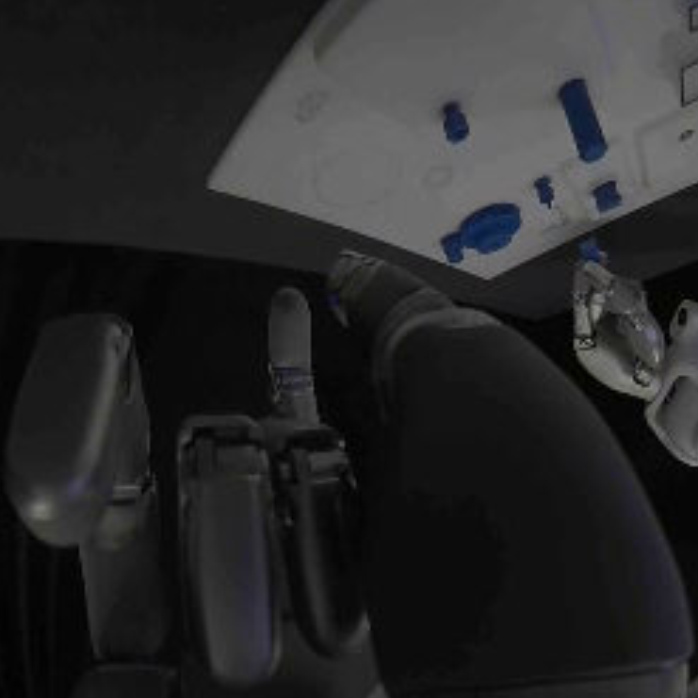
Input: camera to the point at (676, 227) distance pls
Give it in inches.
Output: ~16.4in
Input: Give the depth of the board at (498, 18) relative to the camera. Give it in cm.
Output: ~13.7cm
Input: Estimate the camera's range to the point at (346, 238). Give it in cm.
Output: ~35.0cm
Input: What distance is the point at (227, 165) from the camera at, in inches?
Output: ~8.6in
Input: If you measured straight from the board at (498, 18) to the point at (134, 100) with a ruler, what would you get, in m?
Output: ~0.178m
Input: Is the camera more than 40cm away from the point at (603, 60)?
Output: no
